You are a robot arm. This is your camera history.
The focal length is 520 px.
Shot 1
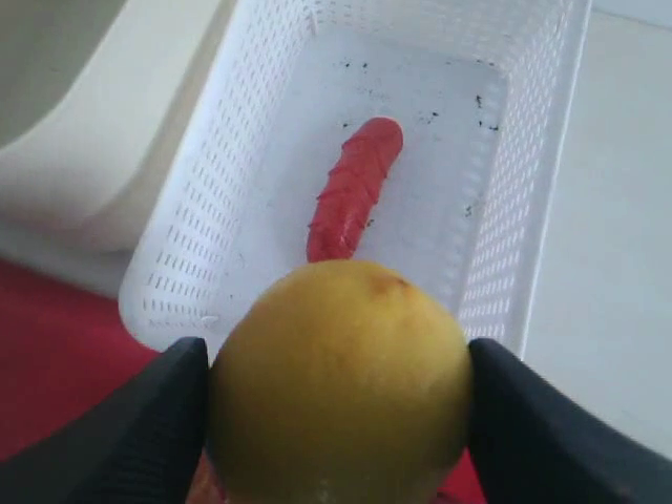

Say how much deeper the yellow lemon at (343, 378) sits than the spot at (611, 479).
1.1 inches.
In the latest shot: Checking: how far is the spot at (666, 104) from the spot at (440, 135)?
5.3 inches.
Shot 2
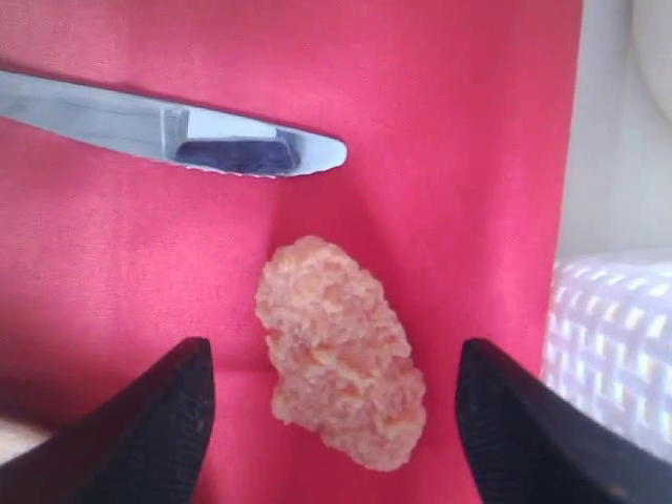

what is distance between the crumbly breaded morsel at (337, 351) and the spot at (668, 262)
3.4 inches.
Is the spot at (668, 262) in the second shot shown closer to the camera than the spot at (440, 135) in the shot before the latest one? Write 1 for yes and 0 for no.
1
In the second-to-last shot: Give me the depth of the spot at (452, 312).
10.7 inches.
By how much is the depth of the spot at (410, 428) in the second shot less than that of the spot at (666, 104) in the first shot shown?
6.2 inches.
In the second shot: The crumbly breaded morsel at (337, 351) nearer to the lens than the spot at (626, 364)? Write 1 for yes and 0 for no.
0
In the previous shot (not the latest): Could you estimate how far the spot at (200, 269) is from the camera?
9.6 inches.
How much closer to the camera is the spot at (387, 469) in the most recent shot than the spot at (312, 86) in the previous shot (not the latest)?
6.1 inches.
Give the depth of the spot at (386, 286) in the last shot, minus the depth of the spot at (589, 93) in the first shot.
-5.9 inches.
